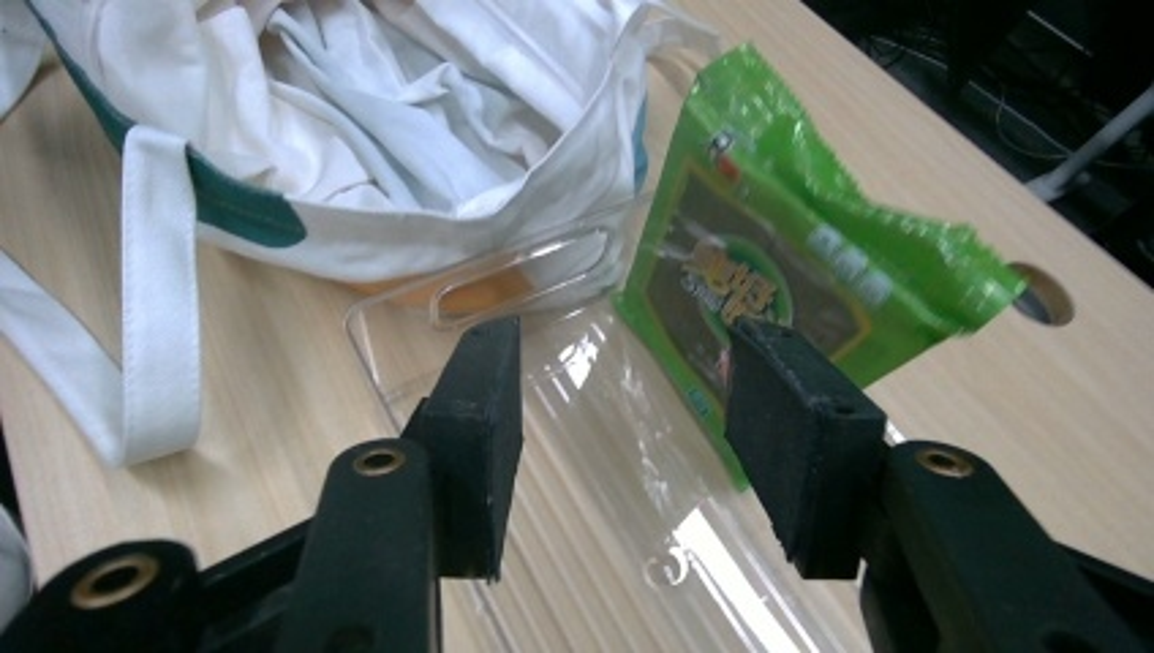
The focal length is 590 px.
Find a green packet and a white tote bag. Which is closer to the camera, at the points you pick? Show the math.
Green packet: pixel (771, 246), depth ≈ 19.1 cm
White tote bag: pixel (355, 140), depth ≈ 32.9 cm
Comparison: 19.1 < 32.9
Closer to the camera: green packet
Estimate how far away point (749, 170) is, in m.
0.185
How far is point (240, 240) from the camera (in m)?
0.252
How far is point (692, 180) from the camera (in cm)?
20.9
